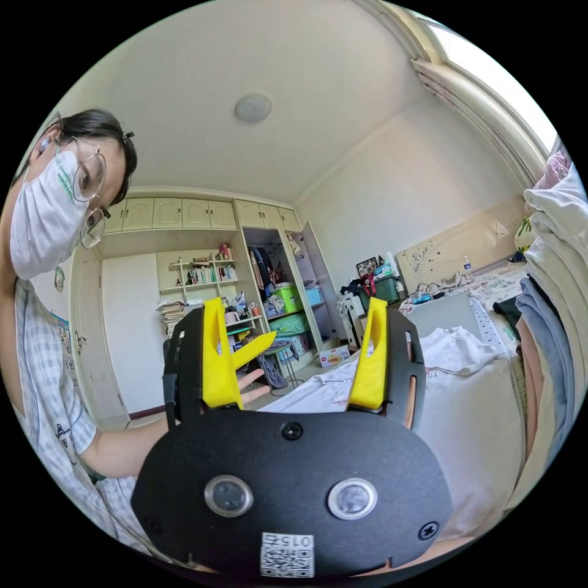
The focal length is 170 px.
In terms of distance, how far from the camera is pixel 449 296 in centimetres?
159.8

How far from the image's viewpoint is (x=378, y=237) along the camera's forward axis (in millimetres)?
3266

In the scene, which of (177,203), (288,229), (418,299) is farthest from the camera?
(288,229)

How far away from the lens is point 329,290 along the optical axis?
430.3 centimetres

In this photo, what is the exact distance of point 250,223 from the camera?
373.9 cm

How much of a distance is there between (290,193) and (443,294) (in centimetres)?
438.3

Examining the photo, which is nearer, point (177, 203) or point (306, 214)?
point (177, 203)

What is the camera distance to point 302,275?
4.57 m

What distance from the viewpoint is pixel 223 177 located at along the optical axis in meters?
3.11

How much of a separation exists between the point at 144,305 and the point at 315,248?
13.914ft

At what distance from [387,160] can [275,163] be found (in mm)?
2490

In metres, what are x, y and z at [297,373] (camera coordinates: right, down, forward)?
(0.033, 1.490, 3.293)

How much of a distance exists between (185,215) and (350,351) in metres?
4.36

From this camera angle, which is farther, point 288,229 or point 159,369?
point 288,229

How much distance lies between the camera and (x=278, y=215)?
4345 millimetres

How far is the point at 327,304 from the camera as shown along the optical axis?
176.20 inches

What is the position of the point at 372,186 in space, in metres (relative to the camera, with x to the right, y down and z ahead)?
(1.674, -2.463, 3.105)

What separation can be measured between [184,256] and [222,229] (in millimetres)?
1095

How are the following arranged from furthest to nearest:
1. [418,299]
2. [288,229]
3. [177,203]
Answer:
[288,229] → [177,203] → [418,299]

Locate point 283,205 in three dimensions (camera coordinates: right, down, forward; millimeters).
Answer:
(-359, -2697, 4561)

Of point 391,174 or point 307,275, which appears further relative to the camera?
point 307,275

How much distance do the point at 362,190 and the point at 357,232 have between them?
99.0 centimetres

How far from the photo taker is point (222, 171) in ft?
9.75
